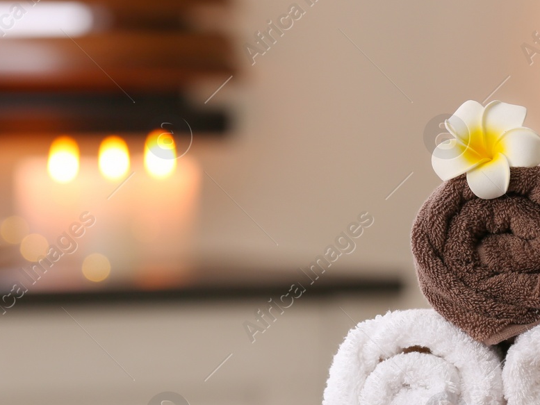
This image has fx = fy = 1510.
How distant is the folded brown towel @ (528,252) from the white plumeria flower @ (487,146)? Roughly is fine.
Straight line: 69 millimeters.
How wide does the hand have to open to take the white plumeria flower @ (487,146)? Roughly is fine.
That'd be about 64 millimeters.
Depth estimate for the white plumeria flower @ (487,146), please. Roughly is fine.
I'd say 918 millimeters.
